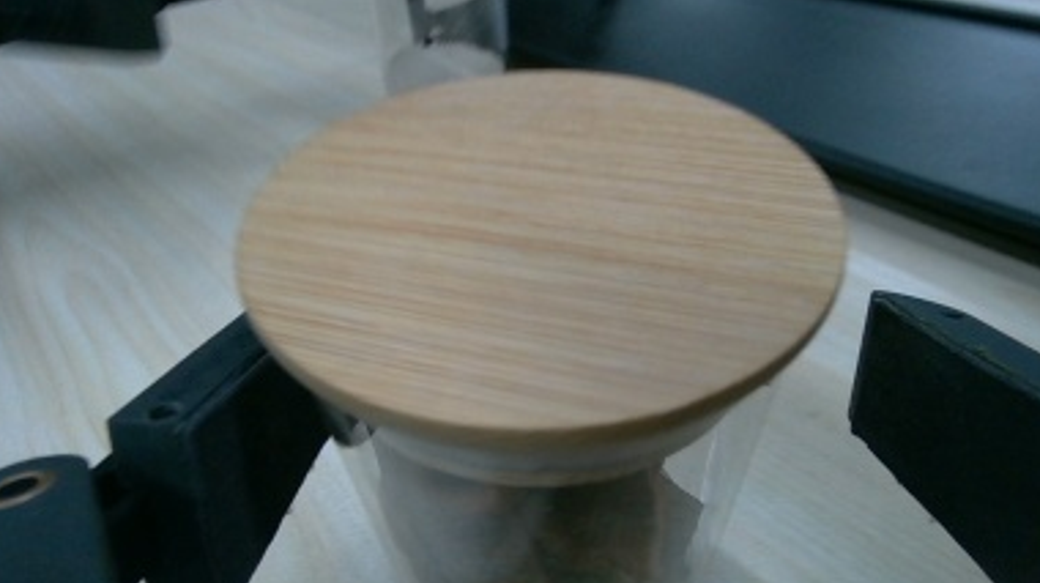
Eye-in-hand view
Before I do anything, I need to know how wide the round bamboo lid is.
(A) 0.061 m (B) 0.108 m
A
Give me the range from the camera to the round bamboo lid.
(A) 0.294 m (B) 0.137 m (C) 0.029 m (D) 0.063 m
D
